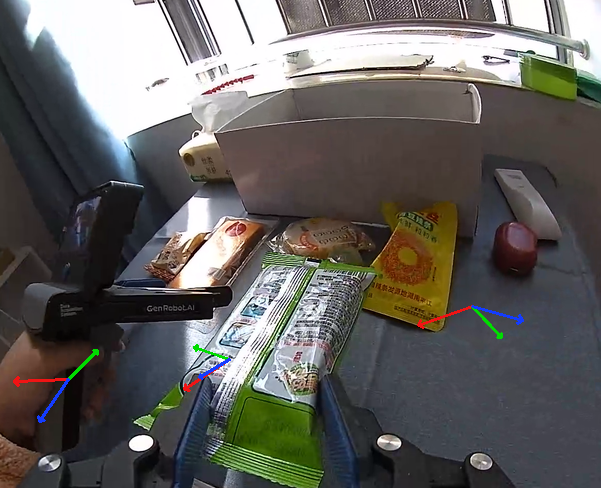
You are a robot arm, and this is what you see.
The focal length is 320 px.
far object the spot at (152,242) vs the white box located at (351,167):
the spot at (152,242)
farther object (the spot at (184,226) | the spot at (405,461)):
the spot at (184,226)
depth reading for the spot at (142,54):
754 millimeters
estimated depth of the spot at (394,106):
425 millimeters
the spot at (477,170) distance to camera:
246 millimeters
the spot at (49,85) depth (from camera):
447 millimeters
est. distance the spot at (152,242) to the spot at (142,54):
713 millimeters
